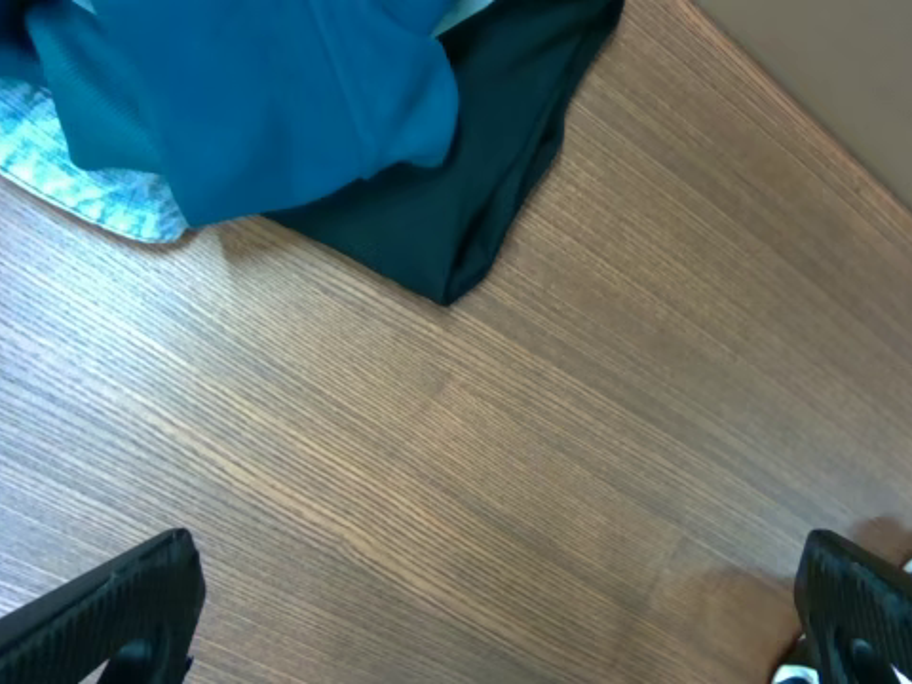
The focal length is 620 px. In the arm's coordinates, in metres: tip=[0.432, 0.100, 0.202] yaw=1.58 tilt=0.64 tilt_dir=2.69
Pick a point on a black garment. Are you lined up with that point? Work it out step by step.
Black garment: at (417, 221)
Going straight down, the gripper lands at: (360, 460)
Error right in the picture ≈ 0.018 m
Error up in the picture ≈ 0.109 m
Picture right, in the arm's axes = (cos(yaw), sin(yaw)) = (cos(1.58), sin(1.58)) = (-0.009, 1.000)
Picture up, in the arm's axes = (-sin(yaw), cos(yaw)) = (-1.000, -0.009)
Move = error right × picture right + error up × picture up = 0.018 × (-0.009, 1.000) + 0.109 × (-1.000, -0.009) = (-0.109, 0.017) m
New position = tip + move = (0.432, 0.100) + (-0.109, 0.017) = (0.323, 0.117) m
Distance to move = √((-0.109)² + 0.017²) = 0.110 m
Lined up (within 0.02 m)? 0.110 ≥ 0.02, so no
